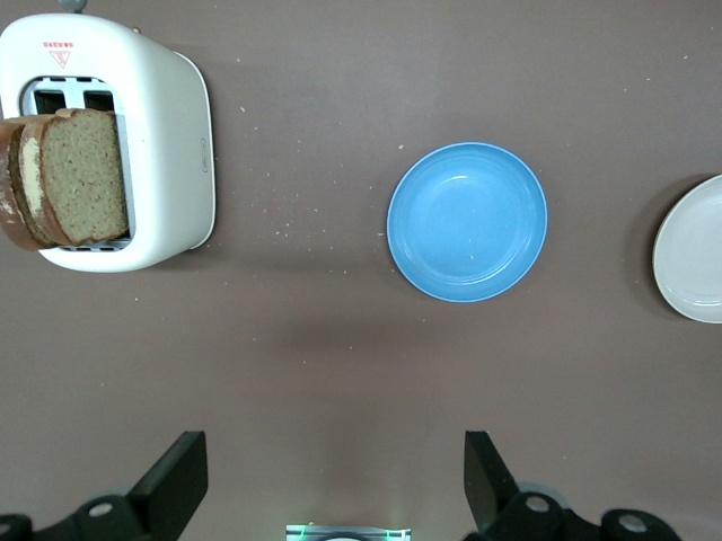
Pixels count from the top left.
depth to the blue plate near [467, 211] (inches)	21.7
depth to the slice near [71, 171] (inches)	13.4
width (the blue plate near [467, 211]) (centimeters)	19.7
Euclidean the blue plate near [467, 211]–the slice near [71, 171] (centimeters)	41.7
